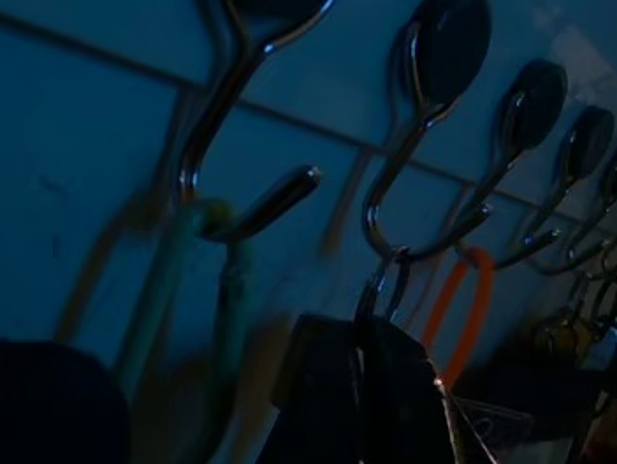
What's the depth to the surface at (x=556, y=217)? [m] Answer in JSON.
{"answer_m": 0.198}
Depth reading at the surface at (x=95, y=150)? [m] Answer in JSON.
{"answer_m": 0.079}
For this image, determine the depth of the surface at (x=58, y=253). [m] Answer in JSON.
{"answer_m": 0.082}
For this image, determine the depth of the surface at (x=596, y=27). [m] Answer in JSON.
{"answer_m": 0.165}
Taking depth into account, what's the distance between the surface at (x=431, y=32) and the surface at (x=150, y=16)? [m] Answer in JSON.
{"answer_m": 0.050}
